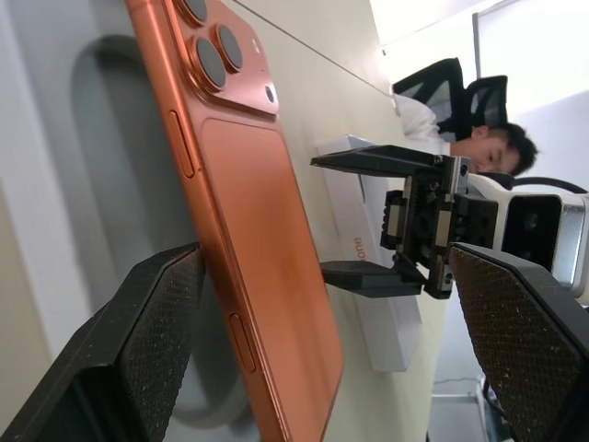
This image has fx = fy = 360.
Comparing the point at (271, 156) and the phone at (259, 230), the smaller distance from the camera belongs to the phone at (259, 230).
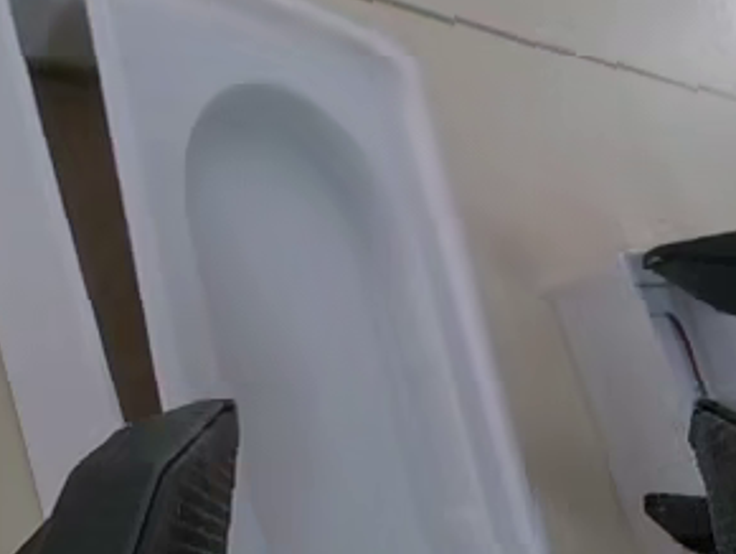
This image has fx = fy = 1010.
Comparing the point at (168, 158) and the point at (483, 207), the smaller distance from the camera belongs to the point at (168, 158).
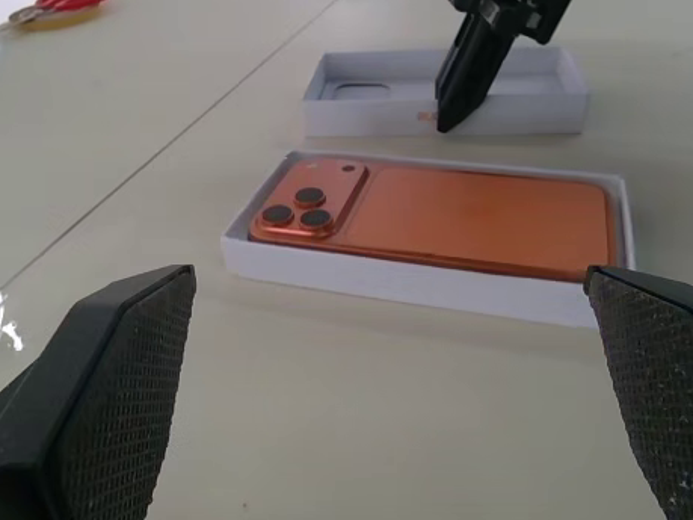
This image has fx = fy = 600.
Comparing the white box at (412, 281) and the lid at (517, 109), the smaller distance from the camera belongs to the white box.
